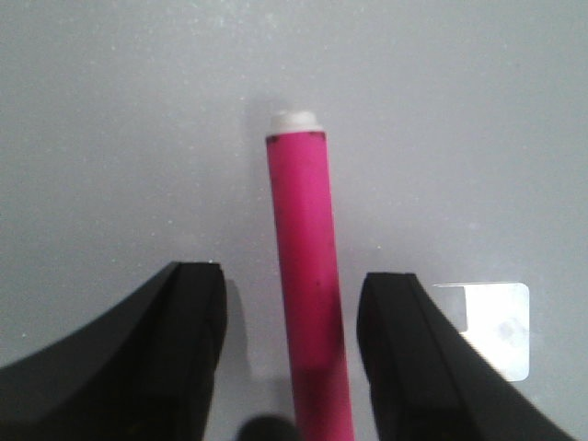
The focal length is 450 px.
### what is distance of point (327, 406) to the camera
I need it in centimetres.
Depth: 11.2 cm.

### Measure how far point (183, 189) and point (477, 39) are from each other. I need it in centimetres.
That's roughly 9.0 cm.

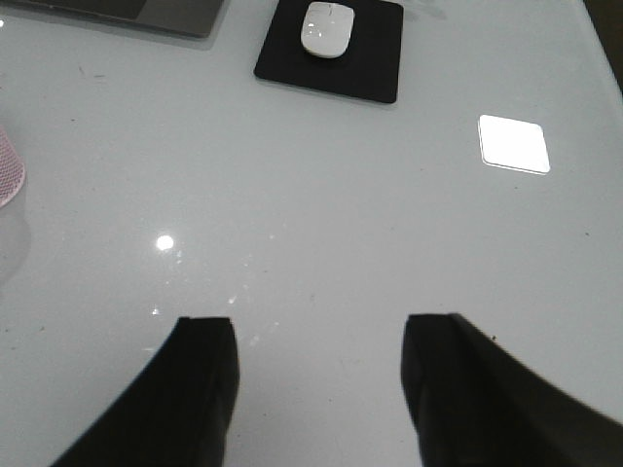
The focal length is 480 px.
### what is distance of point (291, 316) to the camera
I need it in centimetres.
Depth: 38.0 cm.

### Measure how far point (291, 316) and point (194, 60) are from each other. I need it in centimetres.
That's roughly 32.4 cm.

